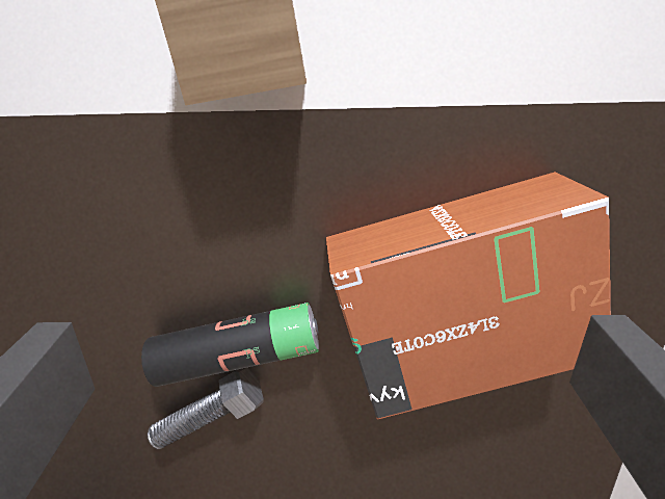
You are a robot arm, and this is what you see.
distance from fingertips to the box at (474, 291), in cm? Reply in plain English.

Measured at the fingertips, my distance to the box at (474, 291) is 7.8cm.

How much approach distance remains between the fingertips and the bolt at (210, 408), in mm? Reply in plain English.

The gripper's remaining advance to be level with the bolt at (210, 408) is 67mm.

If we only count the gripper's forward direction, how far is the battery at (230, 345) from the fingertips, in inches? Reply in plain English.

The forward offset of the battery at (230, 345) from the gripper's fingertips along the approach axis is 2.6in.

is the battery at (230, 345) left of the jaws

Yes

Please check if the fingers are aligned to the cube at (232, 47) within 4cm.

No

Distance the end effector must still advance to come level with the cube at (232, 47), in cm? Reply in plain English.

The forward distance from the fingertips along the tool axis to the cube at (232, 47) is 5.8cm.

